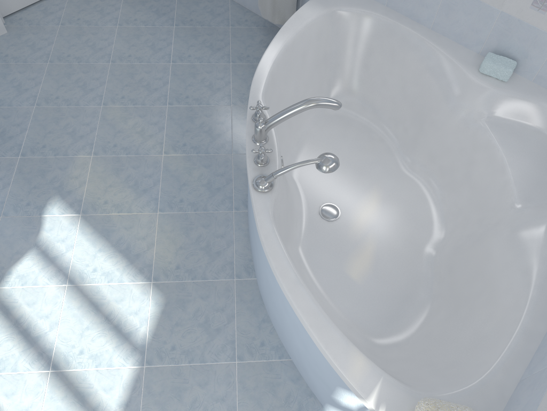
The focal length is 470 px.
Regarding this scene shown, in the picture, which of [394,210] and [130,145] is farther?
[130,145]

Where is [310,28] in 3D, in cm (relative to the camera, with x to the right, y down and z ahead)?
(17, -83, 222)

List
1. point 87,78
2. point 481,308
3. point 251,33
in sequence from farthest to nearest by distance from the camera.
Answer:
point 251,33
point 87,78
point 481,308

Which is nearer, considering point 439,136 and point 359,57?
point 439,136

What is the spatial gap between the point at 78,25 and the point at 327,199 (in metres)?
1.85

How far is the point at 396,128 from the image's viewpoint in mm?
2361

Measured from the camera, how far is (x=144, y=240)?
2013mm

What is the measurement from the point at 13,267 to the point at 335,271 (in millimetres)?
1306

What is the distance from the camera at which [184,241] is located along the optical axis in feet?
6.63

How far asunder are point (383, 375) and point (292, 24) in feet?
5.16

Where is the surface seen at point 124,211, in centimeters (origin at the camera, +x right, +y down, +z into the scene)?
(-66, 2, 209)

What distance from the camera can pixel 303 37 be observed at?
2202 mm

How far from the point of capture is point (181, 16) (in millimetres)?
2892

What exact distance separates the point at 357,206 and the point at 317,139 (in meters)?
0.43

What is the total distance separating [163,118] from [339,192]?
97 centimetres

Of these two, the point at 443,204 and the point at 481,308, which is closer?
the point at 481,308

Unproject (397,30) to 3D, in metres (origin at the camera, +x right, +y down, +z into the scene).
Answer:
(0.59, -0.83, 2.24)

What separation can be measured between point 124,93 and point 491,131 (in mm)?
1798

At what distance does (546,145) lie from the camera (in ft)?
6.40

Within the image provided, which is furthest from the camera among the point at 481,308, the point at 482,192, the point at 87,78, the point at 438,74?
the point at 87,78

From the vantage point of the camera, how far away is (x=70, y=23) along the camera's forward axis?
2.80 metres

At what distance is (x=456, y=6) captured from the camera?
2058 millimetres

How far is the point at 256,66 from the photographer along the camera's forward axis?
2673 millimetres
